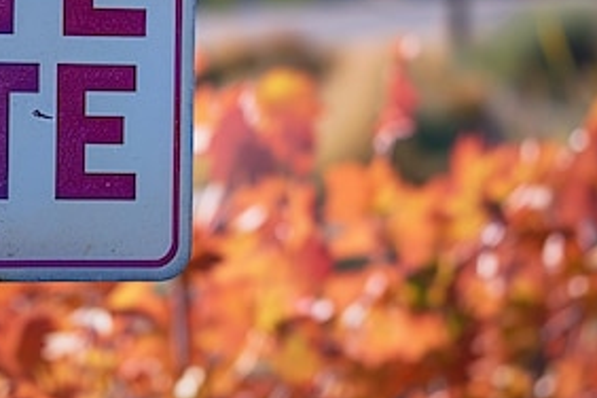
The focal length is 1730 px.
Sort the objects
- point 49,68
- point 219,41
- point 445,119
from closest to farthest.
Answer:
point 49,68 < point 445,119 < point 219,41

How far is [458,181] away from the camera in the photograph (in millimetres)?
3067

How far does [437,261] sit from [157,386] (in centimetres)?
49

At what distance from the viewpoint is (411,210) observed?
9.63 ft

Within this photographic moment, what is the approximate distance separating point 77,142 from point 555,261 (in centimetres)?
153

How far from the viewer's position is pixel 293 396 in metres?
2.70

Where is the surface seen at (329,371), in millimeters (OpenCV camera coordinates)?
(49, 279, 2828)

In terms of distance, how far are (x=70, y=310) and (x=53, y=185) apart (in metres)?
1.12

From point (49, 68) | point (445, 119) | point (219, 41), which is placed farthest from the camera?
point (219, 41)

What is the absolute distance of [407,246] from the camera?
294 cm

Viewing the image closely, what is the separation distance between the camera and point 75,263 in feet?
5.09

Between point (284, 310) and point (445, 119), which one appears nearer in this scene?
point (284, 310)

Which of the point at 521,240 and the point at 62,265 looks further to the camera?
the point at 521,240

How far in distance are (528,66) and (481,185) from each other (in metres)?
9.77

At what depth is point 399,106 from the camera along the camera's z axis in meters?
3.08

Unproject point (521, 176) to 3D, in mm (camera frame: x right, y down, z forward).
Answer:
(380, -39, 2987)

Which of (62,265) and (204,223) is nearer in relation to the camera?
(62,265)

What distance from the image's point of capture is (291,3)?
1535 inches

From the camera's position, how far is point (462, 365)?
2.79 meters

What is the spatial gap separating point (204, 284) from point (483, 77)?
8166 millimetres

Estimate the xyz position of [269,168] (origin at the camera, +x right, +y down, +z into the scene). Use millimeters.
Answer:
(-51, -55, 3111)

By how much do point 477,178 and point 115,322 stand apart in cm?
69

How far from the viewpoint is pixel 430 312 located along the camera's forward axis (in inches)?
111
